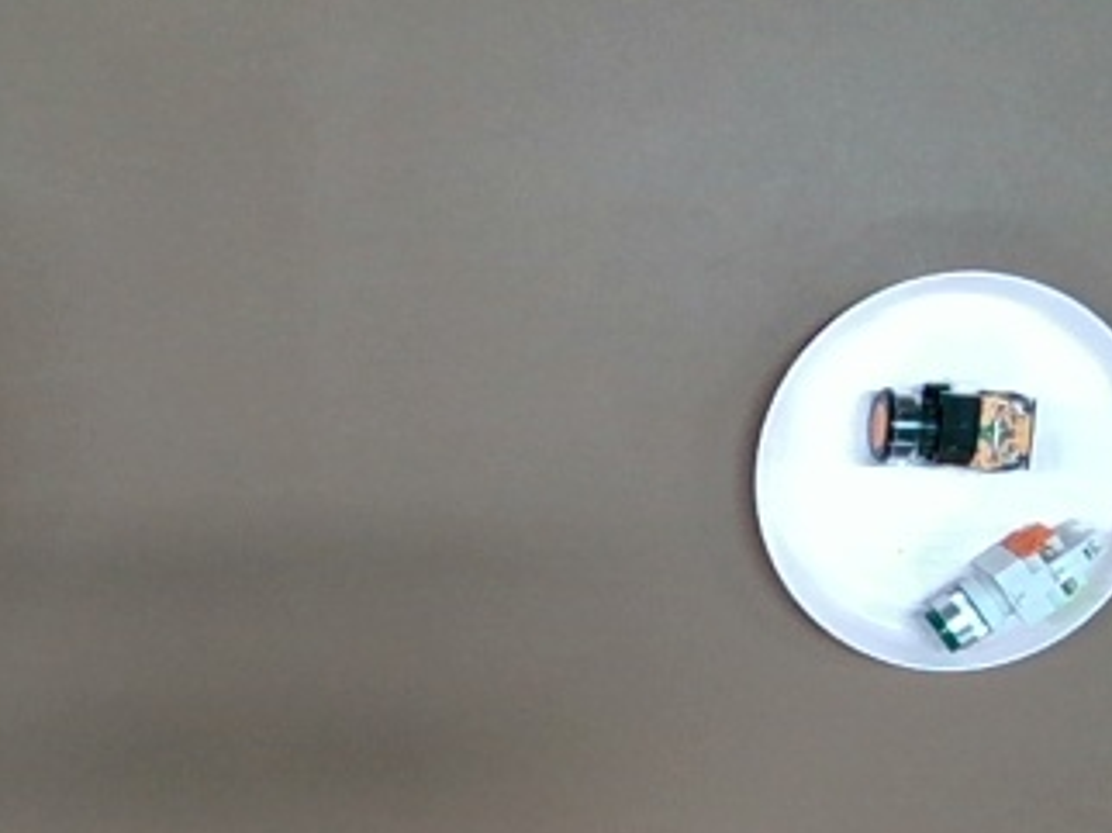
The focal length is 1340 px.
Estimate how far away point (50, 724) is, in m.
0.69
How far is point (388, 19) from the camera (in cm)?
60.7
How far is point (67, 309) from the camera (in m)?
0.64
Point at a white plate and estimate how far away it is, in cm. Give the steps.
Pixel: (865, 534)
Edge pixels: (960, 274), (960, 668)
Size in pixels = 668 - 274 = 394 px
Physical size: about 18.1 cm
Depth = focal length * physical size / size in pixels = 1340 * 18.1 / 394 = 61.6 cm
